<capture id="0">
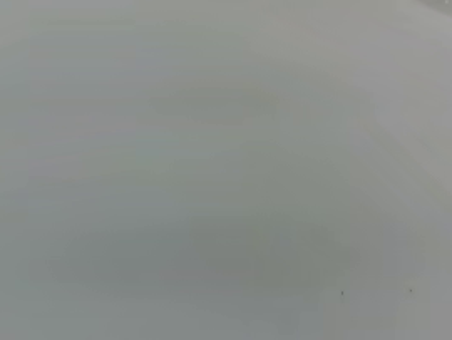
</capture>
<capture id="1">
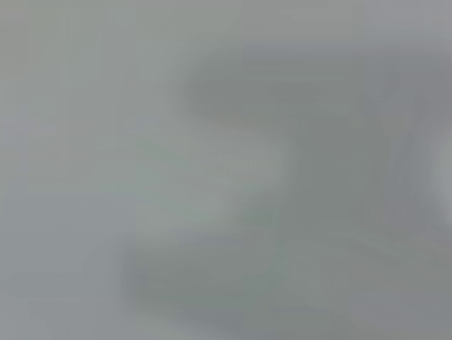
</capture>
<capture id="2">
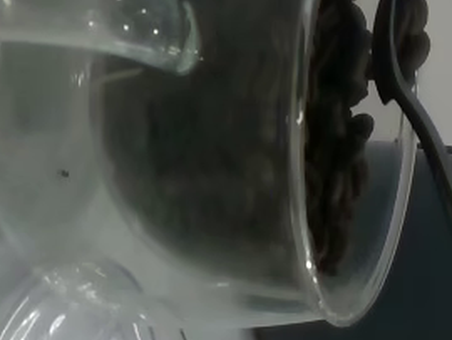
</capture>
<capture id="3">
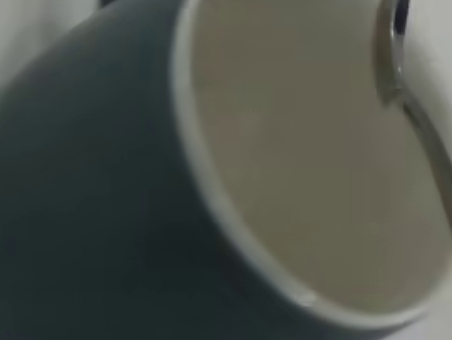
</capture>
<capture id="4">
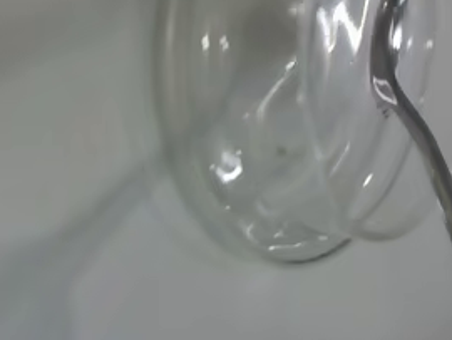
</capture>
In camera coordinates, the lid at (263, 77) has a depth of 20.9 cm.
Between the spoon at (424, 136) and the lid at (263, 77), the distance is 7.4 cm.
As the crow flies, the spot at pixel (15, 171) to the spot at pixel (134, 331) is 4.5 cm.
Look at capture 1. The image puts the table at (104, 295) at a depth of 39.7 cm.
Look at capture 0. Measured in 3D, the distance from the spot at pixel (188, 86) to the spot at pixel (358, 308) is 14.9 cm.
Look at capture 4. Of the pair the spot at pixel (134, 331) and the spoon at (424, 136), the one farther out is the spoon at (424, 136).
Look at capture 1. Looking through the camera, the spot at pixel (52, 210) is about 40.3 cm away.
